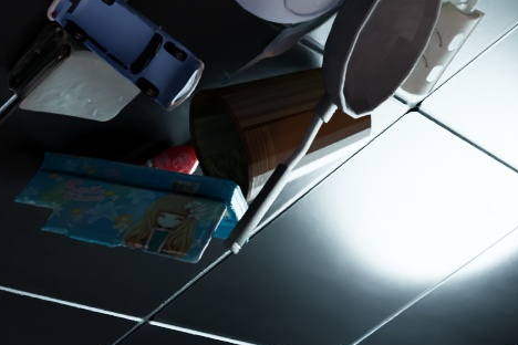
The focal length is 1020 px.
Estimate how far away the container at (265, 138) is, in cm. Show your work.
Opposite edges: (229, 180), (367, 115)
Actual size: about 16.9 cm
Apparent size = sqrt((367 - 229)^2 + (180 - 115)^2) = 153 px
Depth = focal length * actual size / apparent size = 1020 * 16.9 / 153 = 112.7 cm
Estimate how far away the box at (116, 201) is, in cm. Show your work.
Opposite edges: (25, 186), (234, 227)
Actual size: about 22.4 cm
Apparent size = sqrt((234 - 25)^2 + (227 - 186)^2) = 213 px
Depth = focal length * actual size / apparent size = 1020 * 22.4 / 213 = 107.3 cm
